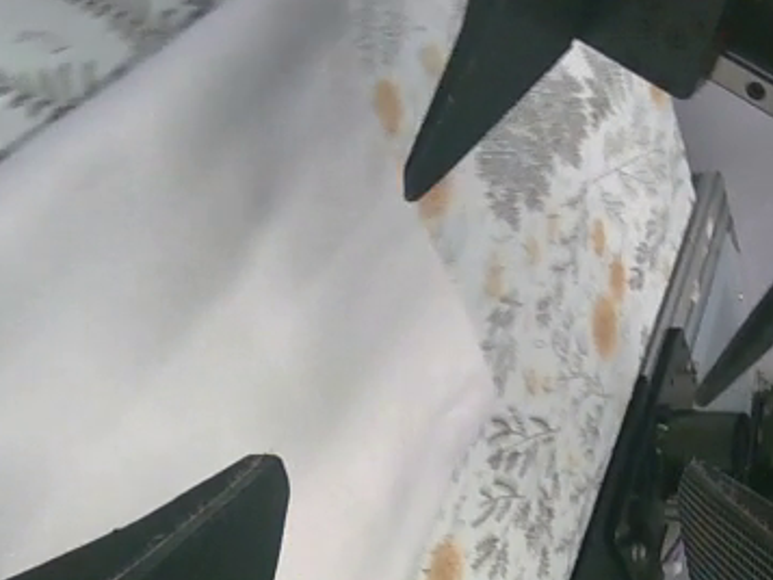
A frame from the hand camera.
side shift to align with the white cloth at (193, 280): Left by 8.5 cm.
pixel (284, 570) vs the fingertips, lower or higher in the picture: Lower.
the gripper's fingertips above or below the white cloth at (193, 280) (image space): Below.
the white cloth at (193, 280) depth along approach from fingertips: 10.0 cm.
